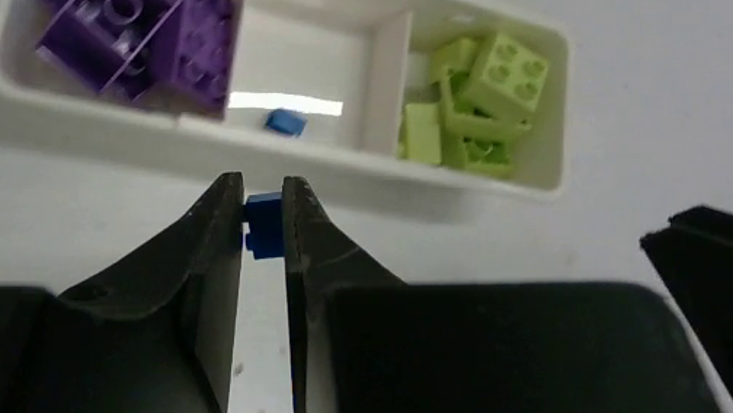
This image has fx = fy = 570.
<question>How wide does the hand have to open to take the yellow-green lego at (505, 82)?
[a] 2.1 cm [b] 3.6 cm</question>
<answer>b</answer>
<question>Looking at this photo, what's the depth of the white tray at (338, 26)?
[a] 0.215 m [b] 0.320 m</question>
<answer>b</answer>
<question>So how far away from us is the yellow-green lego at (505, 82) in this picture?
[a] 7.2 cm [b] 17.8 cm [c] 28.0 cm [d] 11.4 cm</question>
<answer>c</answer>
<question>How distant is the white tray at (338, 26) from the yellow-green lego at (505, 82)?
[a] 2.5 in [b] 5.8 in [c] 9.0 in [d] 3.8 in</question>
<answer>d</answer>
